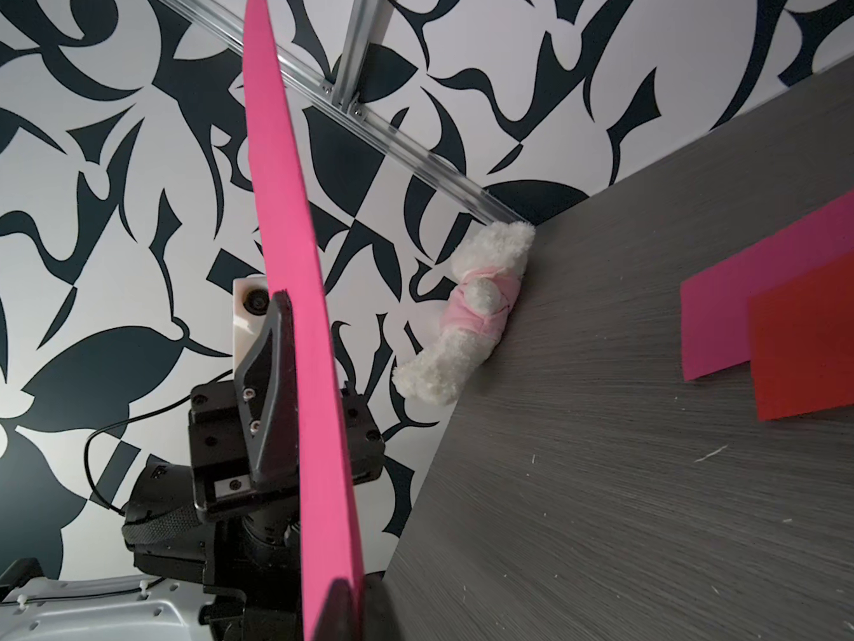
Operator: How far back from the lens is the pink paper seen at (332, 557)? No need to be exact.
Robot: 10 cm from the camera.
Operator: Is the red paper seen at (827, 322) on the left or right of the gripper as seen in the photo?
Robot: Right, no doubt.
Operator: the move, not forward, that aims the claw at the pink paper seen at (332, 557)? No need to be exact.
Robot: Correction is 1 cm to the left and 1 cm up.
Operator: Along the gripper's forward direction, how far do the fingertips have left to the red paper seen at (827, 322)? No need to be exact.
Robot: Estimated 19 cm.
